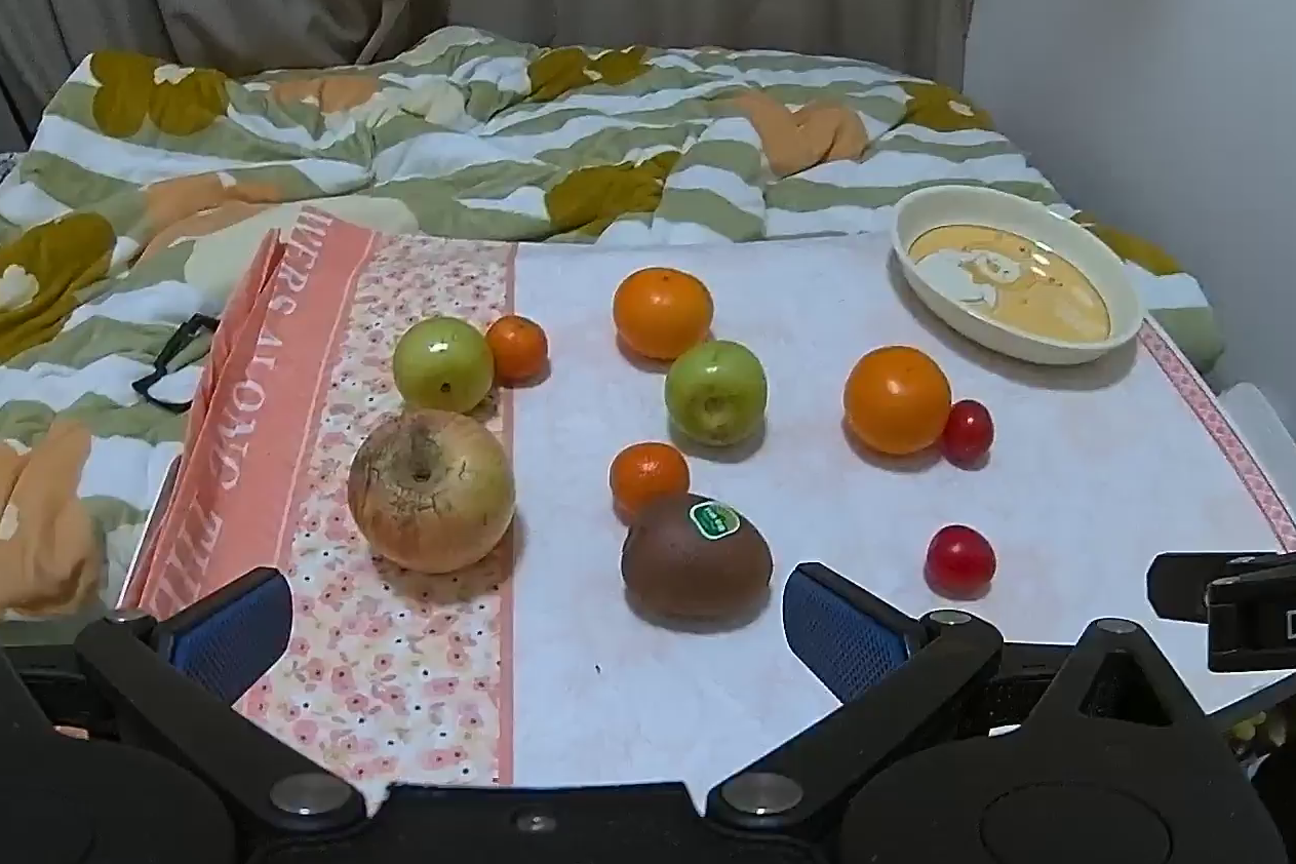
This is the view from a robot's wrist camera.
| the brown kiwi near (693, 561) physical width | 6 centimetres. |
